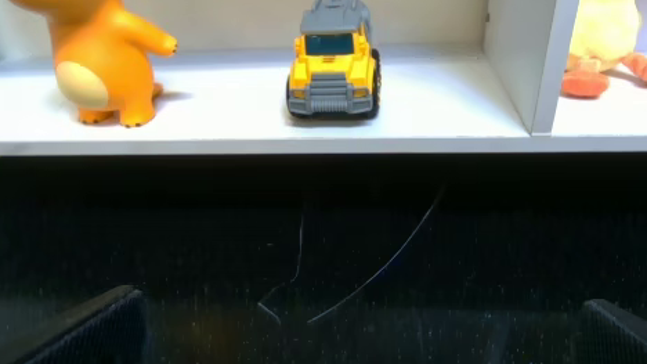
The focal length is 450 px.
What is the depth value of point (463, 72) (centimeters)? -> The camera is 38.0 cm from point (463, 72).
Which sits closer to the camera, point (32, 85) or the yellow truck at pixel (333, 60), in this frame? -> Looks like the yellow truck at pixel (333, 60).
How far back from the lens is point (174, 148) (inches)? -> 12.5 in from the camera.
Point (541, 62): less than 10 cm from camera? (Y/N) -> N.
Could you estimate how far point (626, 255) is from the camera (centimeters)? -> The camera is 31.0 cm from point (626, 255).
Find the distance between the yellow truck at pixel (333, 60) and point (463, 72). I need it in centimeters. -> The distance is about 14.4 cm.
